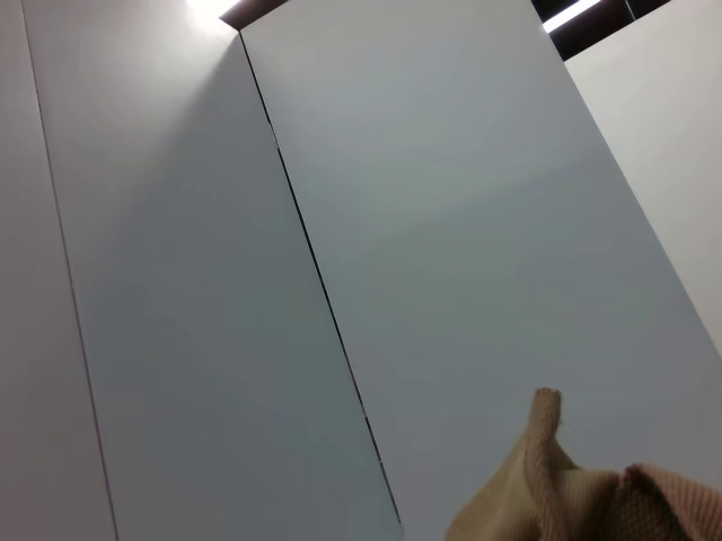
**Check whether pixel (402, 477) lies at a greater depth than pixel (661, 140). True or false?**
False

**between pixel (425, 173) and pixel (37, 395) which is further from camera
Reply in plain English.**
Pixel (425, 173) sits farther back.

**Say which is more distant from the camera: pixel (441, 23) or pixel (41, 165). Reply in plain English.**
The more distant is pixel (441, 23).

